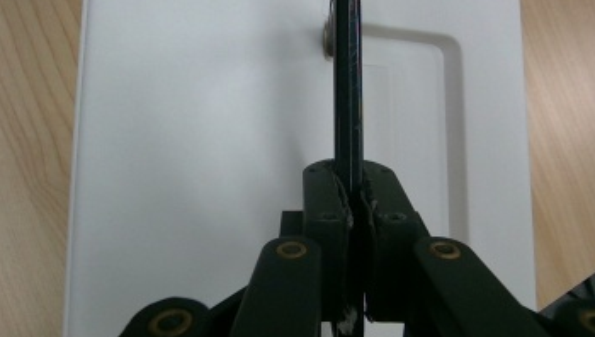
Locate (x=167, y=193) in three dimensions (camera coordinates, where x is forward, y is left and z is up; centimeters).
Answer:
(20.5, 7.1, -1.4)

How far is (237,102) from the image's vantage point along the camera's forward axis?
0.711ft

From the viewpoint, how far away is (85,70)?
0.201m

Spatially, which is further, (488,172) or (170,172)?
(488,172)

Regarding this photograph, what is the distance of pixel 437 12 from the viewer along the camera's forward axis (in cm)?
25.0

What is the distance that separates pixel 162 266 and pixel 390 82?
17.6 cm

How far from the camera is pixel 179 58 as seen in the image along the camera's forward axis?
0.212 m

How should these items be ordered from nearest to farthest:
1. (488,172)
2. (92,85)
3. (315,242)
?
(315,242) → (92,85) → (488,172)

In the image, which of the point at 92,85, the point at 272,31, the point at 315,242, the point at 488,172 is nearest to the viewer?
the point at 315,242

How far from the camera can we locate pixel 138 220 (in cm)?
20.1

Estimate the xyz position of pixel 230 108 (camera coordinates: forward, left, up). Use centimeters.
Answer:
(21.6, 3.8, 3.5)

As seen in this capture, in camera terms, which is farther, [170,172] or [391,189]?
[170,172]

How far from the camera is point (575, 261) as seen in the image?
0.258m

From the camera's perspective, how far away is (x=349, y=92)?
10.4 cm

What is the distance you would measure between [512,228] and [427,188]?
0.072 m

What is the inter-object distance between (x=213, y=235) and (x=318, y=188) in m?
0.128

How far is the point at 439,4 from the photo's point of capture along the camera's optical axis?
0.251m

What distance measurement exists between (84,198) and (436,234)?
207 mm

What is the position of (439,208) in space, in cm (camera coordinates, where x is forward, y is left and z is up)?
(23.8, -9.4, -2.6)

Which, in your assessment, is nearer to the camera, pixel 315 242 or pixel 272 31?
pixel 315 242

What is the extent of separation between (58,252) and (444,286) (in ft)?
0.647

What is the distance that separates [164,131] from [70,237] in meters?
0.072

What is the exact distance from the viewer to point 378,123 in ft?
0.768
